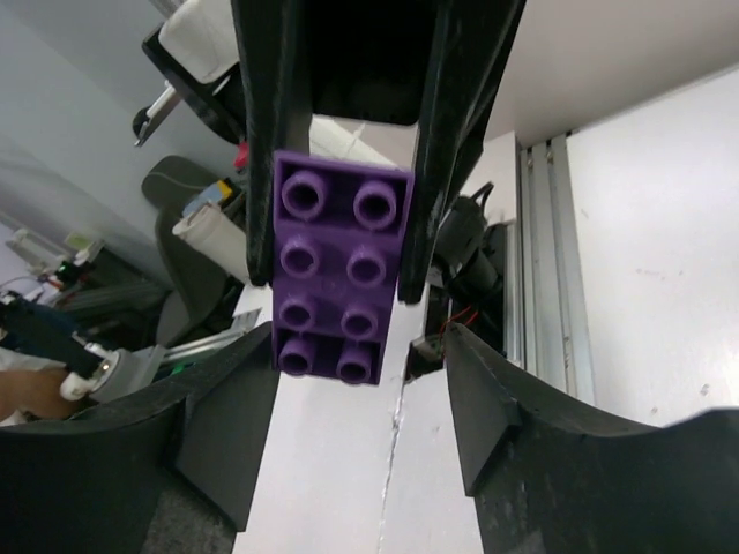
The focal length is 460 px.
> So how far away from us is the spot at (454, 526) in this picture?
40.9 cm.
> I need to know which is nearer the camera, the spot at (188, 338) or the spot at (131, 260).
The spot at (188, 338).
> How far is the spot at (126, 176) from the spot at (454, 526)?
266.7 cm.
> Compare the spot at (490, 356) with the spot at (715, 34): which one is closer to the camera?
The spot at (490, 356).
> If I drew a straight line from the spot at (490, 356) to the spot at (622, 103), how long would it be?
67.4 cm.
